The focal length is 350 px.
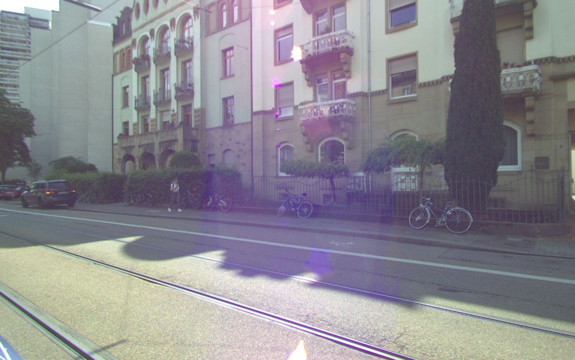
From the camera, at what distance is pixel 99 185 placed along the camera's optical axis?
77.7ft

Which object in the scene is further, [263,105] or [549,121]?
[263,105]

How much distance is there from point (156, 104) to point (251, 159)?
1107cm

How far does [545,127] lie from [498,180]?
5.21 meters

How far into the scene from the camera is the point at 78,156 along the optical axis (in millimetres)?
45159

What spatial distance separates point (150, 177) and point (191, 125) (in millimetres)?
7798

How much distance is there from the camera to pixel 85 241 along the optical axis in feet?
28.6

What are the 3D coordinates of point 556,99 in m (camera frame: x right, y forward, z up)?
(10.06, 13.25, 2.93)

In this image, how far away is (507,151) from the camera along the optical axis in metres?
10.1

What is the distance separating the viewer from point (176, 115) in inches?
1089

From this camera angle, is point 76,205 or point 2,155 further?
point 2,155

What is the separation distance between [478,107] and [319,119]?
10025 mm

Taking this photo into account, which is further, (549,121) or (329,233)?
(549,121)

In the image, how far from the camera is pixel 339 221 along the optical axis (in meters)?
12.1

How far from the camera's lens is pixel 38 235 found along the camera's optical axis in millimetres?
9827

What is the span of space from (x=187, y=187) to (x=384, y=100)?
11.2 metres

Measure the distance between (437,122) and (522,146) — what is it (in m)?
3.49

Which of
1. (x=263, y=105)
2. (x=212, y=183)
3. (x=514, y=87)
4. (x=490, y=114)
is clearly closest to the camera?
(x=490, y=114)

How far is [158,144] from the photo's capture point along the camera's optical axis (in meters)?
26.5

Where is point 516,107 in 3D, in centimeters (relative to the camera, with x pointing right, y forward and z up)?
(898, 1390, 276)

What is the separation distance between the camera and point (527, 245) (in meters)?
8.15

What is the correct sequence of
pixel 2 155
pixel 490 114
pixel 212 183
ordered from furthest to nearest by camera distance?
pixel 2 155
pixel 212 183
pixel 490 114

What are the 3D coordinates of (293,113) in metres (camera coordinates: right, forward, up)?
(0.35, 21.12, 3.96)
